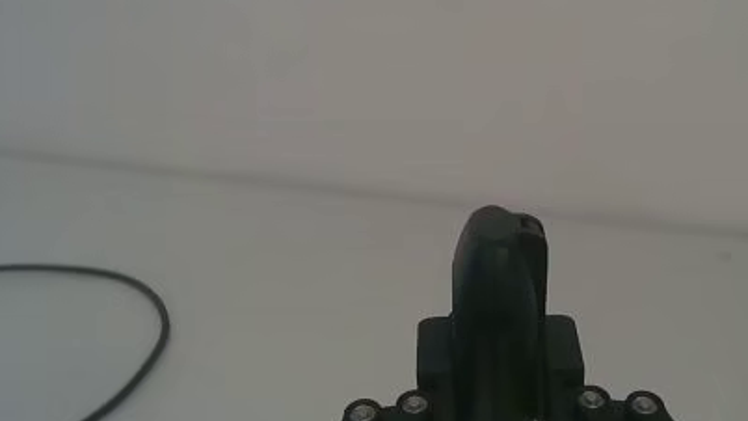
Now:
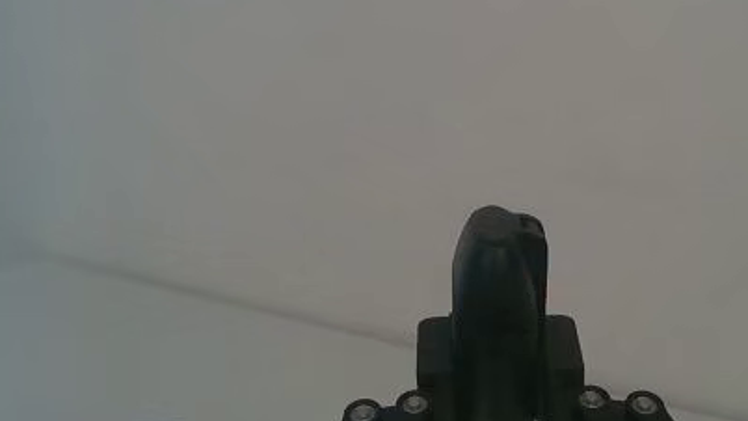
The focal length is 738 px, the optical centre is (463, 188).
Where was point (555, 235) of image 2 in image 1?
[405, 64]
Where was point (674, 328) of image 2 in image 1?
[514, 144]
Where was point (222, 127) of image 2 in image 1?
out of view
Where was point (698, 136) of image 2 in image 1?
out of view
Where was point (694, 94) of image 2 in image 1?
out of view
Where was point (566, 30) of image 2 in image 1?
out of view
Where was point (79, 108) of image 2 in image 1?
out of view
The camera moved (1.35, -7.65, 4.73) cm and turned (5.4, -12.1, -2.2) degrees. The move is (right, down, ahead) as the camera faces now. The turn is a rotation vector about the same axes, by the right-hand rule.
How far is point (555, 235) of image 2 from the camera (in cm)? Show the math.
Match in image 1: (405, 64)
Lens distortion: small
With the camera's turn undone = (405, 64) rotated by (-5.4, 12.1, 2.2) degrees = (565, 135)
Parallax in y = 135 − 235 = -100 px
Pixels from centre = 135 − 188 = -53 px
Depth = (focal length × move down − pixels from centre × move ahead) / parallax = (738 × (-7.65) − (-53) × 4.73) / (-100) = (-5645.7 − (-250.69)) / (-100) = -5395.01 / (-100) = 54.0 cm
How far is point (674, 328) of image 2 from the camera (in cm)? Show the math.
Match in image 1: (514, 144)
Lens distortion: small
With the camera's turn undone = (514, 144) rotated by (-5.4, 12.1, 2.2) degrees = (676, 219)
Parallax in y = 219 − 328 = -109 px
Pixels from centre = 219 − 188 = 31 px
Depth = (focal length × move down − pixels from centre × move ahead) / parallax = (738 × (-7.65) − 31 × 4.73) / (-109) = (-5645.7 − 146.63) / (-109) = -5792.33 / (-109) = 53.1 cm
